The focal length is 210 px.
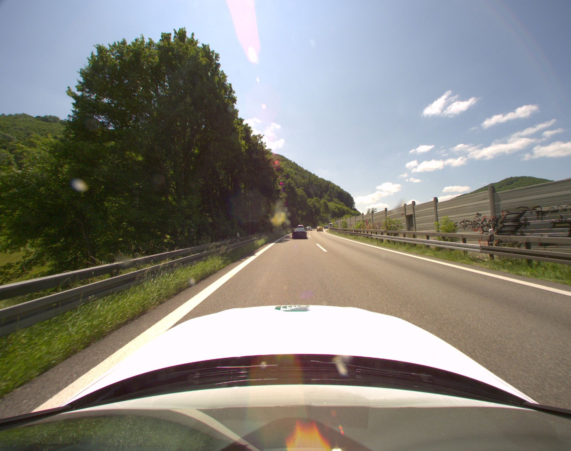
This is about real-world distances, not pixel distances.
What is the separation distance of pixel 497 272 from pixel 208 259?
31.2 feet

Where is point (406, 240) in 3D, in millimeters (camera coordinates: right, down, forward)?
(7759, 1087, 14204)

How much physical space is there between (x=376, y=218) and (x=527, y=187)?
16217 mm

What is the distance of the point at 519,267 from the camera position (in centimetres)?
692

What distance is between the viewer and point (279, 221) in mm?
67738

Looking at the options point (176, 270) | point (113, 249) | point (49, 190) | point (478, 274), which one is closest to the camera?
point (176, 270)

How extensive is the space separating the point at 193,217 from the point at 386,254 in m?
13.4

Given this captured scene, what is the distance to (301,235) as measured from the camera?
25.5m

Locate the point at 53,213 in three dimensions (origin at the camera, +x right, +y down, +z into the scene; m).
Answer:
(-14.88, -0.65, 13.47)

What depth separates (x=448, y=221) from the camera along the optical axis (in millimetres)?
11305

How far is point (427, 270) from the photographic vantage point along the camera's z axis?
7.12m

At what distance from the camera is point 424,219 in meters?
15.5

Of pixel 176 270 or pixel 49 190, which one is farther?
pixel 49 190

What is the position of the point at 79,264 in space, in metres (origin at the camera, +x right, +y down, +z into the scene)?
(-14.96, 2.82, 15.19)

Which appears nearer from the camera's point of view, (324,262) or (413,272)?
(413,272)

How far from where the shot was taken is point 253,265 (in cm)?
844

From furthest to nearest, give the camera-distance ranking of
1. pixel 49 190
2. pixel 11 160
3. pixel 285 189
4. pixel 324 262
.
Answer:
pixel 285 189 → pixel 49 190 → pixel 11 160 → pixel 324 262

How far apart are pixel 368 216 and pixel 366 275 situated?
22.7 meters

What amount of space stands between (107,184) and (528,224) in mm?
23176

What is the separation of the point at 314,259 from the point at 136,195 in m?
16.1

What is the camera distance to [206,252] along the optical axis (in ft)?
25.8

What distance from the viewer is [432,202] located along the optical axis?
47.4 feet
